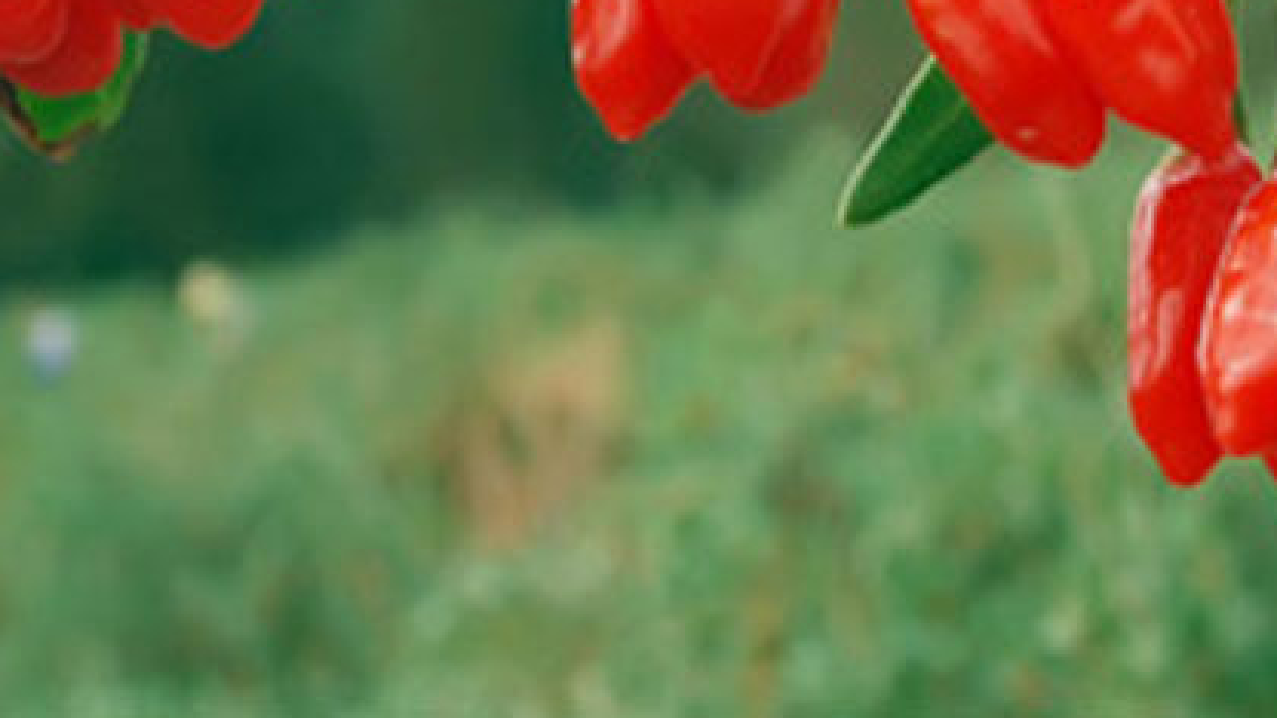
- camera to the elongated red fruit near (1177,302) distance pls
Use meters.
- The elongated red fruit near (1177,302) sits about 0.272 m away.
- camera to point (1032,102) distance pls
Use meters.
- Point (1032,102) sits about 0.264 m away.
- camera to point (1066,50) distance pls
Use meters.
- Point (1066,50) sits about 0.263 m away.
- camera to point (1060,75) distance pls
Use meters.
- Point (1060,75) sits about 0.264 m away.
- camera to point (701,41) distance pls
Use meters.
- Point (701,41) sits about 0.264 m away.
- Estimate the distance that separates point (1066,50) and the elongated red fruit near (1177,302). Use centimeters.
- About 1.9 cm.
